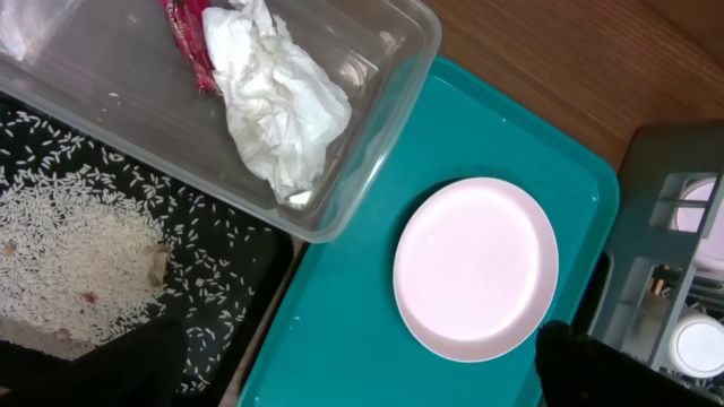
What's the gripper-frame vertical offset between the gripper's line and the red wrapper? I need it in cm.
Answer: up 7.4
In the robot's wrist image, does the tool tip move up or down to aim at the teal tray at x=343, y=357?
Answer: down
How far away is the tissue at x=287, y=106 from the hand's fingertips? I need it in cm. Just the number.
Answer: 24.3
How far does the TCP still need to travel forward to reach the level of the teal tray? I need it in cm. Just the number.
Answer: 18.6
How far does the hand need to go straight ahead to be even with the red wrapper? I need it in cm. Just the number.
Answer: 23.2
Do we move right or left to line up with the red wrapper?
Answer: left
